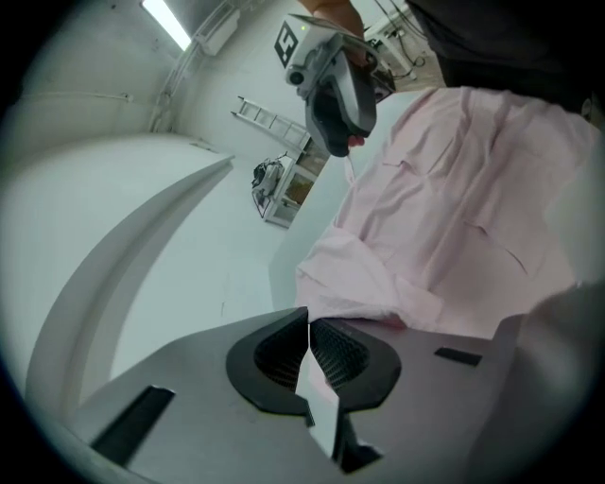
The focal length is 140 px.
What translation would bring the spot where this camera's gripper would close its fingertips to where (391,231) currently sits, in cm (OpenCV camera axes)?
(17.0, -7.3, 16.1)

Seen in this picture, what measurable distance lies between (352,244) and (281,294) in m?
0.436

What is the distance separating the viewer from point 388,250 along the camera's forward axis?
0.872ft

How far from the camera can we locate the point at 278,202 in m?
1.200

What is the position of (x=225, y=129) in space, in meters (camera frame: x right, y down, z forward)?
(-1.681, -2.326, 2.279)

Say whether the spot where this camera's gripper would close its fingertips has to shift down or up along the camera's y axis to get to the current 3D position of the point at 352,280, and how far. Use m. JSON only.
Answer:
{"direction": "down", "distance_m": 0.036}

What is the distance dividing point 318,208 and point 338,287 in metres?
0.335

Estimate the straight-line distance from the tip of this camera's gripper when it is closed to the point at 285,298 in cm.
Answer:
52.3

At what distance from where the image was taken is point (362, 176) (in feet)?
1.219

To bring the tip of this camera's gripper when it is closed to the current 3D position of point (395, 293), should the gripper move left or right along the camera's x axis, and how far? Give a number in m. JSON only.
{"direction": "right", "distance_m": 0.149}

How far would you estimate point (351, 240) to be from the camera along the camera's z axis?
0.342 meters

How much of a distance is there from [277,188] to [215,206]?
1.746 ft

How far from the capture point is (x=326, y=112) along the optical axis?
0.469ft

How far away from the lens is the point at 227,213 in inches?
40.52

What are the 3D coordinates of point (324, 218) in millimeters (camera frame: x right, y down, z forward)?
(66, -78, 503)

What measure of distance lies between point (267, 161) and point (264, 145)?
2088 mm

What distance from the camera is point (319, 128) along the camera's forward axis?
143 millimetres

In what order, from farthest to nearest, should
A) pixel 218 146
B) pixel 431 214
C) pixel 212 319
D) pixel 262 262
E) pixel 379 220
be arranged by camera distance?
1. pixel 218 146
2. pixel 262 262
3. pixel 212 319
4. pixel 379 220
5. pixel 431 214

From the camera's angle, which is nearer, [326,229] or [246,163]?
[326,229]

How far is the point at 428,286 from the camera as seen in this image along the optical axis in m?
0.185

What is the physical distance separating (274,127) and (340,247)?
3340 millimetres

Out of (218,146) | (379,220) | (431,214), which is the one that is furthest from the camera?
(218,146)

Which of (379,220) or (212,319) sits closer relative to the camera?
(379,220)

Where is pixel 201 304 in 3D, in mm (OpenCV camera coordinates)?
(-391, 242, 437)

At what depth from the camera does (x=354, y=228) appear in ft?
1.164

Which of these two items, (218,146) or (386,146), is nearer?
(386,146)

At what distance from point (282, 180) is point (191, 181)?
0.760 metres
